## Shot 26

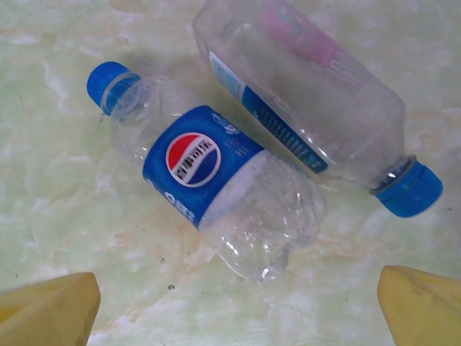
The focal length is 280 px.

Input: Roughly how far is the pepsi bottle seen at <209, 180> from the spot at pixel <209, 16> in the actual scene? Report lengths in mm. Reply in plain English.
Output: I get 91 mm.
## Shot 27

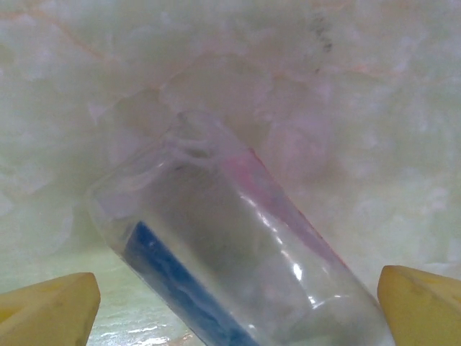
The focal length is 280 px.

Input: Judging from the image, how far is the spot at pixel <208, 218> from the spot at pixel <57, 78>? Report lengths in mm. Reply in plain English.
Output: 83 mm or so.
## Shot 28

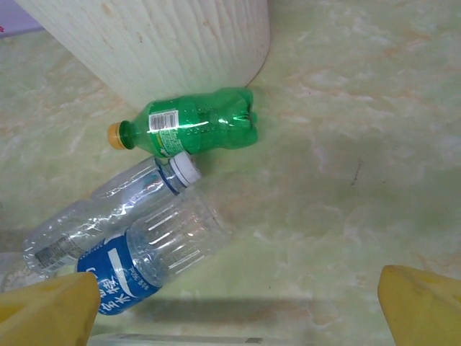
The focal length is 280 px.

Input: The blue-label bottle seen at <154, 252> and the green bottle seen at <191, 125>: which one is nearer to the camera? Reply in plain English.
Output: Looks like the blue-label bottle.
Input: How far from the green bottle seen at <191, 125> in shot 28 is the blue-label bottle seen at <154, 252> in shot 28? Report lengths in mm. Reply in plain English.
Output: About 119 mm.
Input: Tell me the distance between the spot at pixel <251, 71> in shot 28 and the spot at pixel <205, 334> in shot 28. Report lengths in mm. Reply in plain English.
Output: Roughly 271 mm in a straight line.
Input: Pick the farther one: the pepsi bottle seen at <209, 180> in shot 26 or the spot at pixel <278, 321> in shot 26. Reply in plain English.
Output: The spot at pixel <278, 321> in shot 26, by depth.
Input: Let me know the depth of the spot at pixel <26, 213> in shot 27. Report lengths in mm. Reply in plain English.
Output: 112 mm.
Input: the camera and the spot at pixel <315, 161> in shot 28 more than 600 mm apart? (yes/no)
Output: no
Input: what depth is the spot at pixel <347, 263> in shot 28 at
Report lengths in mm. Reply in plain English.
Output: Its depth is about 231 mm.
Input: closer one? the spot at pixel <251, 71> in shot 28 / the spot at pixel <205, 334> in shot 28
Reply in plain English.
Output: The spot at pixel <205, 334> in shot 28 is nearer the lens.
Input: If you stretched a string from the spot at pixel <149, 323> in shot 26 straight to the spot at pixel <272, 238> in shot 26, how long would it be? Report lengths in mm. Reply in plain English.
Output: I'd say 112 mm.
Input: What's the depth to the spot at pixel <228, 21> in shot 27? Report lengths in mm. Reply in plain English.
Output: Its depth is about 125 mm.
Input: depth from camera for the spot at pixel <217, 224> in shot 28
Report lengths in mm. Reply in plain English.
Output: Its depth is about 229 mm.
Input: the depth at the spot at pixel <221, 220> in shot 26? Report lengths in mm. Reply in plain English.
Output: I'd estimate 132 mm.
